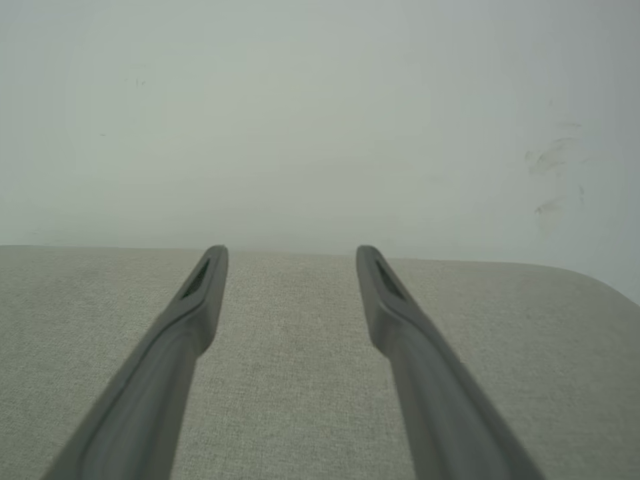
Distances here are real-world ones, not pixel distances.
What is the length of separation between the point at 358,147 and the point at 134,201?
477mm

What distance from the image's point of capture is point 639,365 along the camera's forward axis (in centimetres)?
29.9

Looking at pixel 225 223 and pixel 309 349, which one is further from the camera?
pixel 225 223

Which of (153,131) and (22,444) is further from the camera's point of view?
(153,131)

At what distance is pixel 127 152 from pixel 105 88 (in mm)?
121

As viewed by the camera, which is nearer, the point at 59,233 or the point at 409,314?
the point at 409,314

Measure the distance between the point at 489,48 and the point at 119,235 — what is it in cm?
79.3

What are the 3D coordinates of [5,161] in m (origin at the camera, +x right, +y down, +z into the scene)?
(-0.697, -0.176, 0.636)

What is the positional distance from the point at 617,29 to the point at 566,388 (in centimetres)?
55.4

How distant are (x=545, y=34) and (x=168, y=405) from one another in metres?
0.677

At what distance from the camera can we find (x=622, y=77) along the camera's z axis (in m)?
0.527

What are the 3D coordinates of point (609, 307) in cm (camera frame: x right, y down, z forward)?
(32.6, 7.6, 38.7)

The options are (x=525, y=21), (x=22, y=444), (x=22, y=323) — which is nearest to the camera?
(x=22, y=444)

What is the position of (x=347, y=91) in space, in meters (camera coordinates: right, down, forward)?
(0.046, -0.252, 0.554)

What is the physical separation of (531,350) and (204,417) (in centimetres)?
28.5

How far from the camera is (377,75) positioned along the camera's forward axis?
54.1cm

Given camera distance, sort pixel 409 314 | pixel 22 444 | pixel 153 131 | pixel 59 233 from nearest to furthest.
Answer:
pixel 409 314
pixel 22 444
pixel 153 131
pixel 59 233

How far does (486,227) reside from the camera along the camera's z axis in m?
0.639

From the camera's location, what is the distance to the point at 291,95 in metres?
0.559

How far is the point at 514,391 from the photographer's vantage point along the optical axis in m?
0.263

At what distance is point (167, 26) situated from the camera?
1.709 ft

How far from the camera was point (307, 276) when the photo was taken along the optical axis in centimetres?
41.0

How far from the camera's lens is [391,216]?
2.100 ft
